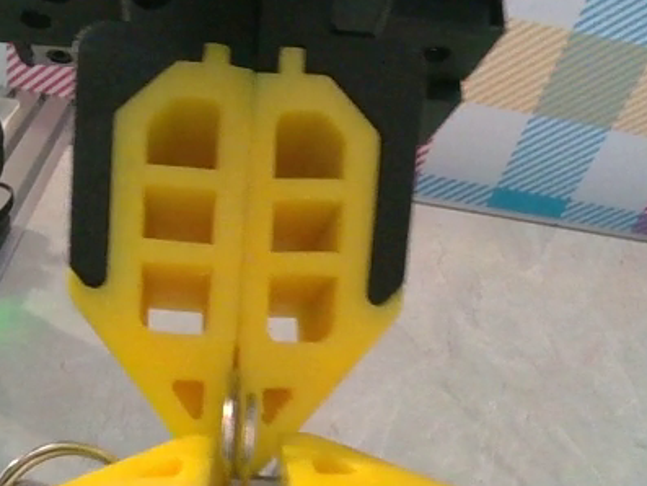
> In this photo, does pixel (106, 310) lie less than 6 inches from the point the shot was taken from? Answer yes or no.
Yes
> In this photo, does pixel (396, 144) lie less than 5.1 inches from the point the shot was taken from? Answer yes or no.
Yes
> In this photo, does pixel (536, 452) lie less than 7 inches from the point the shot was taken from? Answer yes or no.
No
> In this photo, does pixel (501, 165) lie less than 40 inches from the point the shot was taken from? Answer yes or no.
Yes
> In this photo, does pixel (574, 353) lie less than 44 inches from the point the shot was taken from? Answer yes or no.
Yes
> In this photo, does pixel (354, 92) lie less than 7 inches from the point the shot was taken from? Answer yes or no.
Yes
